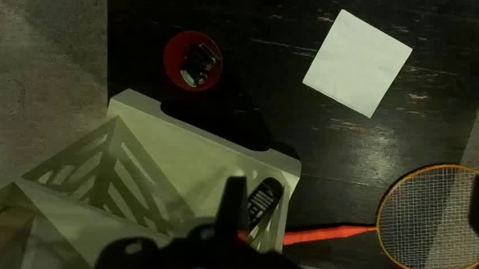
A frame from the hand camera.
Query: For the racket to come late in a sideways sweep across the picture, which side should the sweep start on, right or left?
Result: Left.
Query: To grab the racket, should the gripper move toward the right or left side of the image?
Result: Right.
